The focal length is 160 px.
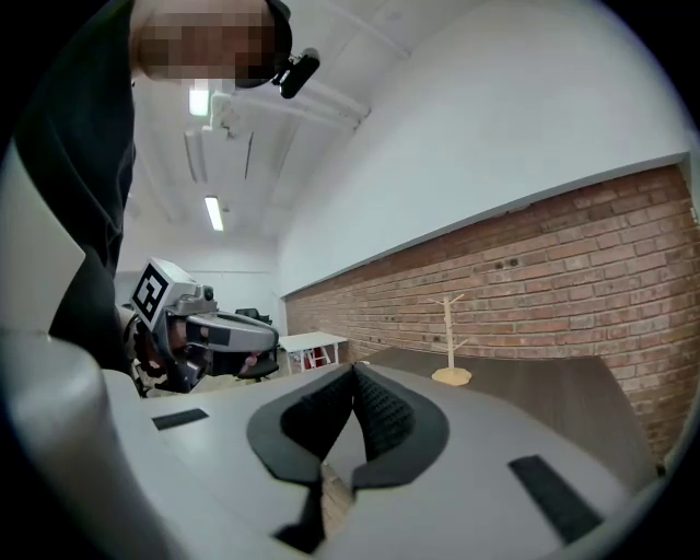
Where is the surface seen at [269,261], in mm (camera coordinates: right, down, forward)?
(-2275, -572, 4159)

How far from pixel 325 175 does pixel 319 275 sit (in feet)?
4.22

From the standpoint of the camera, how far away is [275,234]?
4.26 metres

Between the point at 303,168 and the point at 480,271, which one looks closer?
the point at 480,271

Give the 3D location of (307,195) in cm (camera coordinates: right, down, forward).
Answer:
(-73.6, -140.2, 240.7)

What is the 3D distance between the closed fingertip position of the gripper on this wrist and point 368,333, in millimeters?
1387

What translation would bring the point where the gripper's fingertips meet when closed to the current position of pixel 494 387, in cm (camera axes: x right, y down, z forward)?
(49.9, 31.3, 30.9)

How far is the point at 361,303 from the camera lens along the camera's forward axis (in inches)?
59.69

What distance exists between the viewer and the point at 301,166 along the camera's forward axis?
218.1 centimetres

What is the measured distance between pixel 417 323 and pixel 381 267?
518 millimetres

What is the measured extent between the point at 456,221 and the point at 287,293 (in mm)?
3357

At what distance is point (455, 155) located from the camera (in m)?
0.64

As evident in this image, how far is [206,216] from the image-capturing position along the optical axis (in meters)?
2.86

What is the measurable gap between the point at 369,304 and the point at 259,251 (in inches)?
152.53

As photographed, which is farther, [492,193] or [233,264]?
[233,264]

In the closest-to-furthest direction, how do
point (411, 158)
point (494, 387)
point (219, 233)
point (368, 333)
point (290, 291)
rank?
point (494, 387)
point (411, 158)
point (368, 333)
point (290, 291)
point (219, 233)

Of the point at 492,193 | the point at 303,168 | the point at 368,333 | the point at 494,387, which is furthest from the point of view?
the point at 303,168

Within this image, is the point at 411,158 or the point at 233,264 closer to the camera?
the point at 411,158

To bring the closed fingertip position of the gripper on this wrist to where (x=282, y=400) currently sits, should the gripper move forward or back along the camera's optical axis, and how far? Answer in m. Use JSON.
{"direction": "back", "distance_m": 0.049}

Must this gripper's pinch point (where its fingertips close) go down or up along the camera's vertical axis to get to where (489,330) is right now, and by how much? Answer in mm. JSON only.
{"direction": "down", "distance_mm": 181}

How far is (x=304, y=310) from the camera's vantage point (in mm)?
2866

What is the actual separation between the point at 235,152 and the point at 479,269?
3.10 meters

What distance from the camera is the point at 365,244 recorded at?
1.25m

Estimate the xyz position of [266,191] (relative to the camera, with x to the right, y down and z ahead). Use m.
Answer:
(-1.631, -1.697, 2.643)

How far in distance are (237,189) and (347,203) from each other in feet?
8.08

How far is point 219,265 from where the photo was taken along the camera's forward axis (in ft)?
11.31

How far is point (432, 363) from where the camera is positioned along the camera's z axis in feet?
2.50
